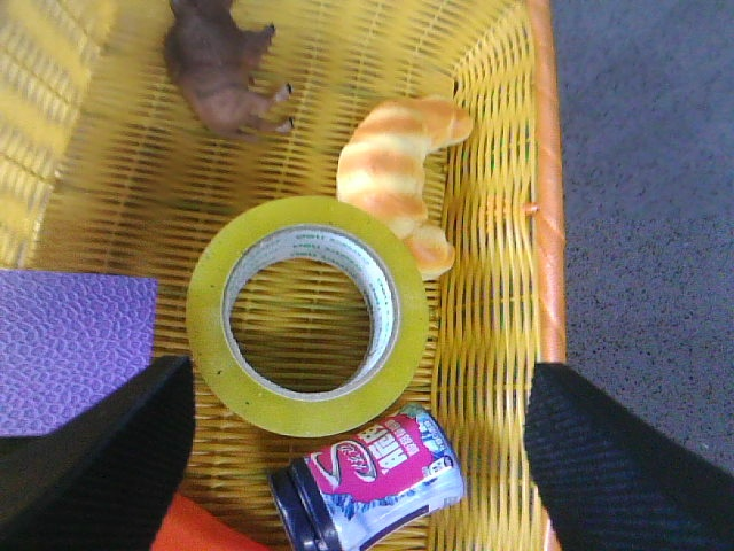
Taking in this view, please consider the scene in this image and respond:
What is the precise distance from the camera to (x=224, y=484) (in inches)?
10.96

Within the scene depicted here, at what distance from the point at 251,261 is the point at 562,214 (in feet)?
0.523

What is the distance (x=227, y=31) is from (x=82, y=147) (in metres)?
0.100

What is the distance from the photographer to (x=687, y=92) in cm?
42.9

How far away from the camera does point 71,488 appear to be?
68 millimetres

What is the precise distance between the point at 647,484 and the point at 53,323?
0.214 meters

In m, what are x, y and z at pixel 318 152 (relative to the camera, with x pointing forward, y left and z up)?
(0.336, 0.027, 0.065)

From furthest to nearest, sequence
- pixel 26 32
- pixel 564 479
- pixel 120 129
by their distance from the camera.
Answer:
pixel 120 129 > pixel 26 32 > pixel 564 479

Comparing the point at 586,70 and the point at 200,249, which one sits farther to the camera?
the point at 586,70

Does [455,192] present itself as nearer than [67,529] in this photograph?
No

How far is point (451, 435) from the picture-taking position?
0.295 meters

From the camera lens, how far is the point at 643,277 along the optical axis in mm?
374

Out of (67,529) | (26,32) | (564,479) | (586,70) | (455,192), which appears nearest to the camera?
(67,529)

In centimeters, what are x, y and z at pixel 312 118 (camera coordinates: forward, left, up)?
(34.1, 3.1, 8.6)

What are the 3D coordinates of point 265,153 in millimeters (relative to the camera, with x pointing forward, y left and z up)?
(328, 57, 63)

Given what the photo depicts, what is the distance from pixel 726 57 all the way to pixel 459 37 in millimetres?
244

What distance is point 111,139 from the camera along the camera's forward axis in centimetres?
30.7

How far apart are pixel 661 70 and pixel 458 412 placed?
0.313 metres

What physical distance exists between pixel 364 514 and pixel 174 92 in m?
0.246

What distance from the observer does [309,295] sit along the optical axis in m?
0.312

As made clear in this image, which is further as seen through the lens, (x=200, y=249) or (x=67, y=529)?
(x=200, y=249)

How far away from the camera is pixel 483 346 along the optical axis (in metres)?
0.297

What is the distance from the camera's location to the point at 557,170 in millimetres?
300
